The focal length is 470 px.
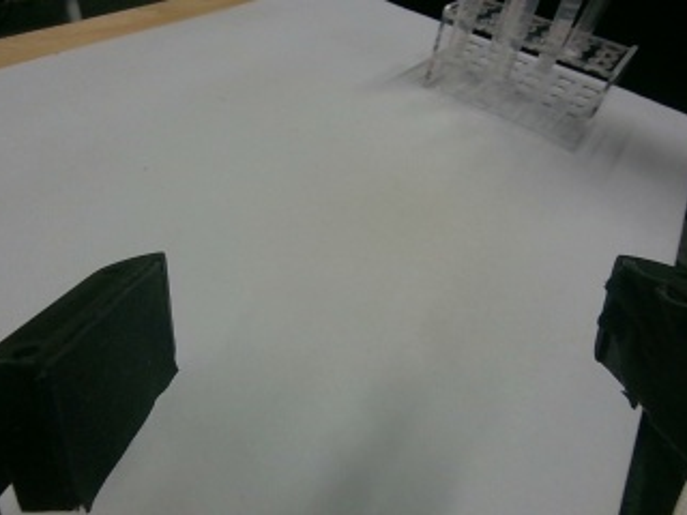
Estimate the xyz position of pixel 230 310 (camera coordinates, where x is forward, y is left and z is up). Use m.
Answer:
(0.241, 0.058, -0.027)

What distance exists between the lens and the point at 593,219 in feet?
1.12

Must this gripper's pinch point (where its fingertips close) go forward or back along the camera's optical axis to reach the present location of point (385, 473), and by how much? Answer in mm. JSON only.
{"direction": "forward", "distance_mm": 81}

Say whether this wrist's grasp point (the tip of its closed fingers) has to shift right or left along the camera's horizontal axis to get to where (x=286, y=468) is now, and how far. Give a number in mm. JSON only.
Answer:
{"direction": "left", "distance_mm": 32}

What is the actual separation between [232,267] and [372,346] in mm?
90

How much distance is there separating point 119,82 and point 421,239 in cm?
28.2

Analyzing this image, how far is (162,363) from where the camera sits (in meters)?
0.09

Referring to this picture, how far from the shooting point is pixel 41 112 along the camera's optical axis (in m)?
0.34

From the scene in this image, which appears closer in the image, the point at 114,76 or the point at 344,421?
the point at 344,421

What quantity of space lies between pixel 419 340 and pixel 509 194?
16.3 cm

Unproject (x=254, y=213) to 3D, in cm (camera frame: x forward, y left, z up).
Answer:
(29.5, 5.6, 2.8)

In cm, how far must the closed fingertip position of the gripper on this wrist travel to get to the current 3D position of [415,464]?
11.9

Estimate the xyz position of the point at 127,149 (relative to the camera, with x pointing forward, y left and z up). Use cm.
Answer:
(32.2, 15.0, 7.5)

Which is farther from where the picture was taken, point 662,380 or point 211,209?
point 211,209

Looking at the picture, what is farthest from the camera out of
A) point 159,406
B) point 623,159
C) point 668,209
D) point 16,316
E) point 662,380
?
point 623,159

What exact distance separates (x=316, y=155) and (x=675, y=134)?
37.1cm

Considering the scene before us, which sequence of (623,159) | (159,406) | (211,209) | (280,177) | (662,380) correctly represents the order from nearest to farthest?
(662,380) < (159,406) < (211,209) < (280,177) < (623,159)

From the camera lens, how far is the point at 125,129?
0.34m

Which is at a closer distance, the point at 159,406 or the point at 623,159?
the point at 159,406

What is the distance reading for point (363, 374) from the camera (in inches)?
8.89

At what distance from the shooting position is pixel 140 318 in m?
0.08

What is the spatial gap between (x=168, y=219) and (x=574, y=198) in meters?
0.29

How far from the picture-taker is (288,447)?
19.6cm

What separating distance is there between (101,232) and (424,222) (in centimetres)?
19.8

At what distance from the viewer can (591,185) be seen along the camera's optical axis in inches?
14.72

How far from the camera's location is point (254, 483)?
184 mm

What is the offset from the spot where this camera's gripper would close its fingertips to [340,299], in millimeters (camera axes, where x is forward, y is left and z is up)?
(143, 11, -15)
